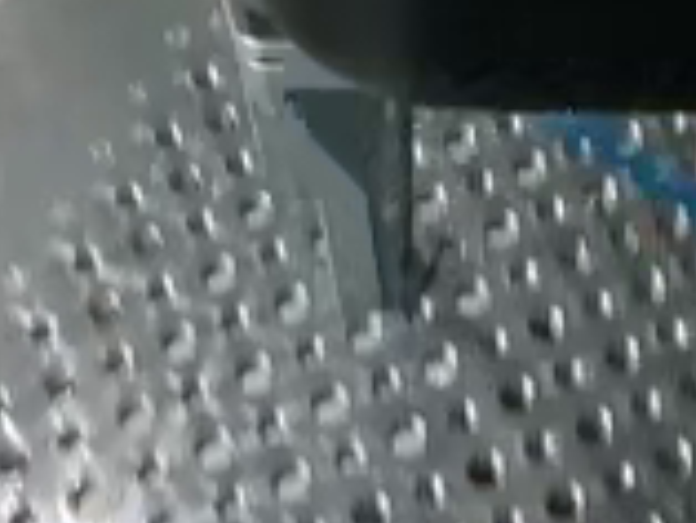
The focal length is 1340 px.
Point (458, 183) sits 34.9 centimetres from the camera.
Looking through the camera, point (223, 152) is about 35.6 centimetres away.
Seen from the camera, point (179, 308) lies at a depth of 33.7 centimetres.
The scene depth at point (653, 392) is 32.2 centimetres.
Between point (223, 152) and point (458, 183), the distance is 6.2 centimetres.
From where the picture was taken, point (418, 175) is about 35.1 centimetres away.
